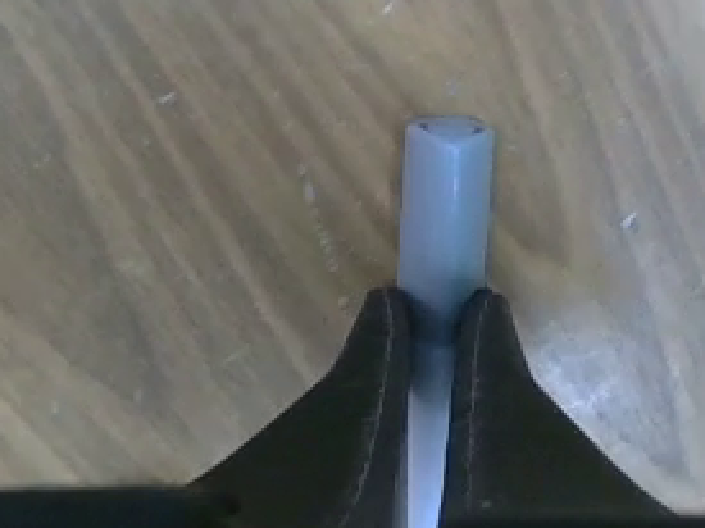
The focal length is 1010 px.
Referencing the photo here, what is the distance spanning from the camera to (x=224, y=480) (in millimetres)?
85

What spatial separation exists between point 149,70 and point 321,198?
1.18 inches

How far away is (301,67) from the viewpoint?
0.142 meters

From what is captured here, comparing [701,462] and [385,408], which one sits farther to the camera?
[701,462]

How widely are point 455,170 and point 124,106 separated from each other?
1.88 inches

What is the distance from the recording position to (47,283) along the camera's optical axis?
0.157 meters

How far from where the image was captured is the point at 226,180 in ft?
0.489

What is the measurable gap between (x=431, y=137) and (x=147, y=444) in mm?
69

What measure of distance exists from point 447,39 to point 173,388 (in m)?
0.069

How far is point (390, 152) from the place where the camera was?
146 mm

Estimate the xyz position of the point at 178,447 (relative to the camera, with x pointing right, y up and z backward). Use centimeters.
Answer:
(-2.7, -2.9, -16.7)

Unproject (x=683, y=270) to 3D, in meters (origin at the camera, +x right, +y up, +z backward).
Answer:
(0.051, -0.001, -0.150)

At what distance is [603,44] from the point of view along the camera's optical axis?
13.8 cm

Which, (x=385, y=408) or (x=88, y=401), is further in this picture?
(x=88, y=401)

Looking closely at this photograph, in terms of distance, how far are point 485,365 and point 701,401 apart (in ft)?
0.208

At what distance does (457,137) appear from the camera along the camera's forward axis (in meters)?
0.138

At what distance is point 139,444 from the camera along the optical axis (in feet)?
0.547

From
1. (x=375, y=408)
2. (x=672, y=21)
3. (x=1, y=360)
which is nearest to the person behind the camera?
(x=375, y=408)

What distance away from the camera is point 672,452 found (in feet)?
0.533

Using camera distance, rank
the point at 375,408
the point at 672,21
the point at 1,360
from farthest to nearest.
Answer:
1. the point at 1,360
2. the point at 672,21
3. the point at 375,408

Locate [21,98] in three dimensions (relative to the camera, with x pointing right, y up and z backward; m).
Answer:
(-0.046, 0.023, -0.146)

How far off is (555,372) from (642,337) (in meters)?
0.015

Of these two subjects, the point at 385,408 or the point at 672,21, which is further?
the point at 672,21
